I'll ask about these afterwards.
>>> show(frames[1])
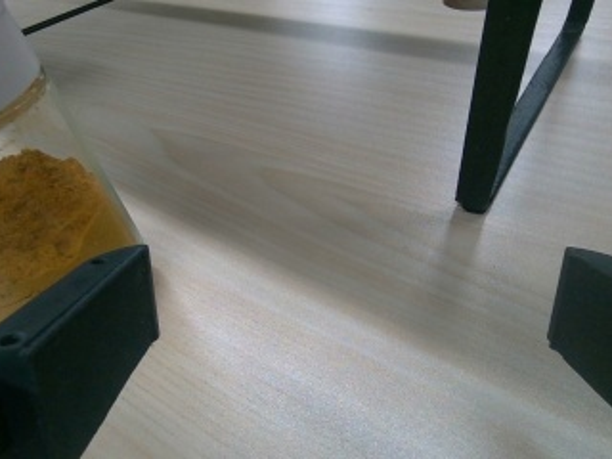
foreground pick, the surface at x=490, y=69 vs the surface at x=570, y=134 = the surface at x=490, y=69
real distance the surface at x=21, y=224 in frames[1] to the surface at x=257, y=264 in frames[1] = 10.2 cm
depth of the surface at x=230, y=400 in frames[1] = 16.1 cm
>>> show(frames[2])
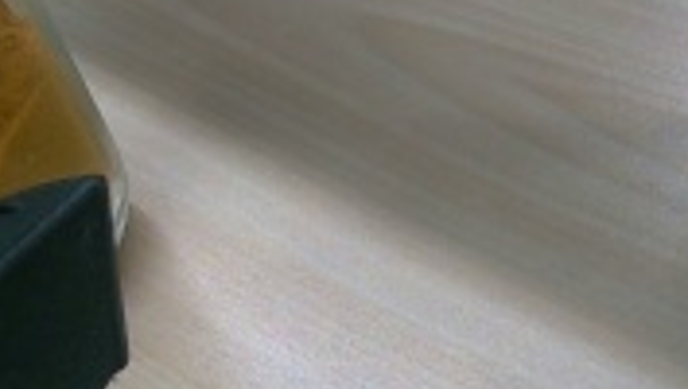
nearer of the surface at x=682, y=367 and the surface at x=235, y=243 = the surface at x=682, y=367
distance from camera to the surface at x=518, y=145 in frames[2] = 21.1 cm
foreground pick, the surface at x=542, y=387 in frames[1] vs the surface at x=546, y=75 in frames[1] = the surface at x=542, y=387 in frames[1]
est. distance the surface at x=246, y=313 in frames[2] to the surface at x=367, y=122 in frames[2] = 6.1 cm
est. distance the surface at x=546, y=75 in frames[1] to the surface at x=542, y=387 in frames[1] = 25.2 cm
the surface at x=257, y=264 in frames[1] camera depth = 20.9 cm
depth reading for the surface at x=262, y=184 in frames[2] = 21.8 cm
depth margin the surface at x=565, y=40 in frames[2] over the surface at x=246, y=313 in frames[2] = 3.7 cm
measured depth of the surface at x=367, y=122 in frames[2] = 22.5 cm
